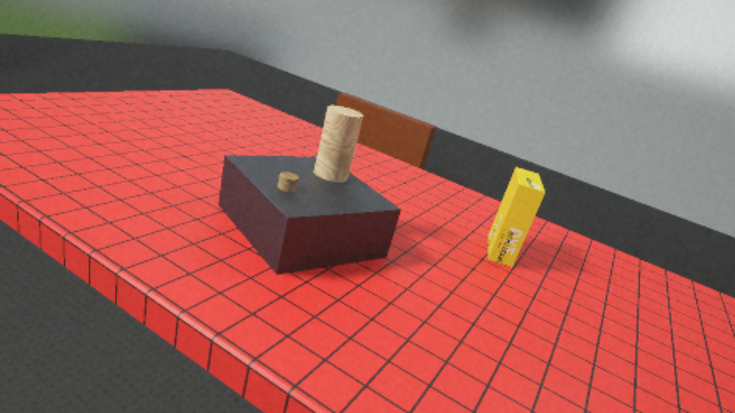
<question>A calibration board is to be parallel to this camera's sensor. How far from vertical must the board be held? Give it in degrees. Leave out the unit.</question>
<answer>22</answer>
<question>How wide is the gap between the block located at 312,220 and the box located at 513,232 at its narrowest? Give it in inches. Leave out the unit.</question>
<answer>4.8</answer>
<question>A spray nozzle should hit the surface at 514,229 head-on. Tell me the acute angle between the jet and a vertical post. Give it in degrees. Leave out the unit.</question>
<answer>90</answer>
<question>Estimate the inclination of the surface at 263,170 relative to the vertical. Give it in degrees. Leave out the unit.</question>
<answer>90</answer>
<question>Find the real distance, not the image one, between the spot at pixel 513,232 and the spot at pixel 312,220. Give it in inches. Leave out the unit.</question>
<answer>8.9</answer>
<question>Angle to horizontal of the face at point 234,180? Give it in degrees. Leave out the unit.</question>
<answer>89</answer>
